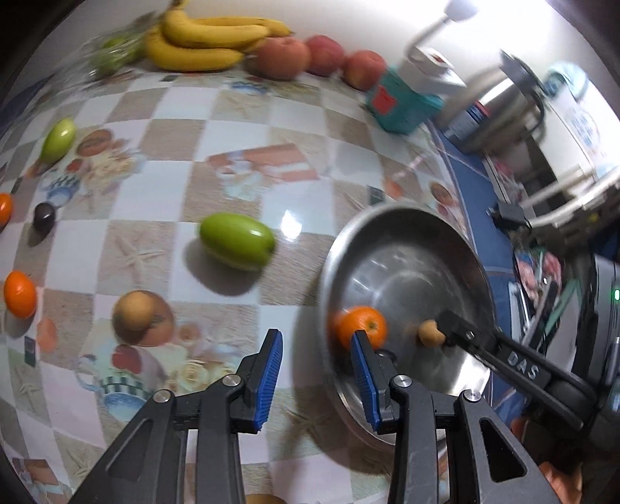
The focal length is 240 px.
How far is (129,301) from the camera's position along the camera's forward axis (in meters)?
0.119

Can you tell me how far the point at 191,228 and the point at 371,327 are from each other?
15.5 cm

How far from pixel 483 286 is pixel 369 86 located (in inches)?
13.86

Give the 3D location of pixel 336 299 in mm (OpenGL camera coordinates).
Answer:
(17, -20, -181)

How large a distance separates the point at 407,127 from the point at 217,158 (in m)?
0.276

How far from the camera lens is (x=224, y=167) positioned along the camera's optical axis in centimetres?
18.8

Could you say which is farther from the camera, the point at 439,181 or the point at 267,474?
the point at 439,181

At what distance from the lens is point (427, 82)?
19.3cm

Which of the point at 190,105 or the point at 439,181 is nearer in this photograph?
the point at 190,105

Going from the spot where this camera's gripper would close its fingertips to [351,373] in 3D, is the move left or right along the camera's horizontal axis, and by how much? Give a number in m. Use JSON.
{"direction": "right", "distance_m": 0.030}

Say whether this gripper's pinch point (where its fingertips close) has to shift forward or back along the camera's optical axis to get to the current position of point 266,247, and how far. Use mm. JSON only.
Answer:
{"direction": "forward", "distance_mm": 21}

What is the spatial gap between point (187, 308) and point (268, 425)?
10.4 centimetres

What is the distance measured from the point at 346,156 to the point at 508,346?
236 millimetres

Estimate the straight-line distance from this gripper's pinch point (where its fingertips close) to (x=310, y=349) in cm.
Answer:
5.1

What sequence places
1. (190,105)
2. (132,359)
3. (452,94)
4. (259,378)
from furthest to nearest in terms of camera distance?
(452,94) > (190,105) > (132,359) > (259,378)

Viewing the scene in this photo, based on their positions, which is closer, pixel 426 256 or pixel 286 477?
pixel 286 477

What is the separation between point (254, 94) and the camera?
22.3 centimetres

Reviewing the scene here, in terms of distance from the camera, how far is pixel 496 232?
35.2 centimetres

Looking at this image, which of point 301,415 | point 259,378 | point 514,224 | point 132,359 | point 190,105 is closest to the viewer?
point 259,378

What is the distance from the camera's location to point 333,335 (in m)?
0.171

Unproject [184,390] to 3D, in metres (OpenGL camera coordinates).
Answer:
(-0.091, -0.082, -0.134)

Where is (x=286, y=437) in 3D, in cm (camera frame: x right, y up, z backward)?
(-2.0, -12.5, -14.9)

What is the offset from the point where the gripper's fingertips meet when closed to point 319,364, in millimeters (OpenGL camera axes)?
(4, -35, -44)

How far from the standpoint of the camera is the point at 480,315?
239mm

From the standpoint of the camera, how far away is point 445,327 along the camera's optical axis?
0.166 m

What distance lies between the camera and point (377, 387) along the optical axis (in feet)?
0.235

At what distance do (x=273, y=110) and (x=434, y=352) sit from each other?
322mm
